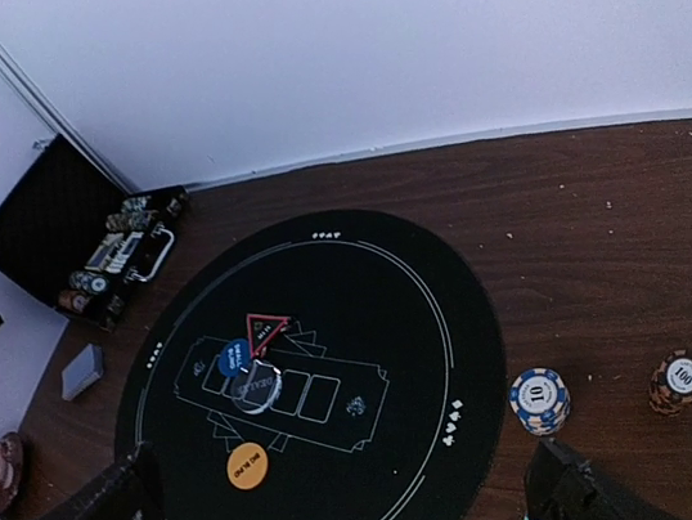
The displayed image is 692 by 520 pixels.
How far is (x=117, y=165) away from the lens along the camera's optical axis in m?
0.83

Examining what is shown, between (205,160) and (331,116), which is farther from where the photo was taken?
(205,160)

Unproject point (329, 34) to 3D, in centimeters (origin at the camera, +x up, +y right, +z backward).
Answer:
(27.6, -1.9, -48.7)

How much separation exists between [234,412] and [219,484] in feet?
0.27

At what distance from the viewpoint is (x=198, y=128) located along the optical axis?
0.69 meters

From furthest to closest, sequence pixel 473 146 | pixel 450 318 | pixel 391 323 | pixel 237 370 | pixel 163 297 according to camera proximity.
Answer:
pixel 163 297 → pixel 473 146 → pixel 237 370 → pixel 391 323 → pixel 450 318

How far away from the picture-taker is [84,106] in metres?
0.70

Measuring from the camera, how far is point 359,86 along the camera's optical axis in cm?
54.4

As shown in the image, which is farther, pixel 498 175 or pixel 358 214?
pixel 358 214

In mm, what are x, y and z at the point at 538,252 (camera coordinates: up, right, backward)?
(6, 188, -399)

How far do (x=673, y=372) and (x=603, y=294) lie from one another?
11.2 centimetres

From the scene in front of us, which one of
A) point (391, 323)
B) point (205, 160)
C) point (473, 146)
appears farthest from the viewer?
point (205, 160)

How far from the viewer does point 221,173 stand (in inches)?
30.32

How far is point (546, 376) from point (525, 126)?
1.159 ft

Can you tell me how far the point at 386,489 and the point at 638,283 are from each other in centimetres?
28.3

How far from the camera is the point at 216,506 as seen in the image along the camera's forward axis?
0.38 meters

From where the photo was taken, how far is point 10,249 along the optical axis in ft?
2.16

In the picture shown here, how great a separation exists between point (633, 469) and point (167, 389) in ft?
1.66

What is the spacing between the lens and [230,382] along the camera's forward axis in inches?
18.43

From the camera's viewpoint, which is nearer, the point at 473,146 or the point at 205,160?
the point at 473,146

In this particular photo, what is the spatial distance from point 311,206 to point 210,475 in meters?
0.37

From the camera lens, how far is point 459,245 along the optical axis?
1.474ft

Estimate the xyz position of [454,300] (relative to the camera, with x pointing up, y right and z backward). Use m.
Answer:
(-0.039, 0.104, -0.409)
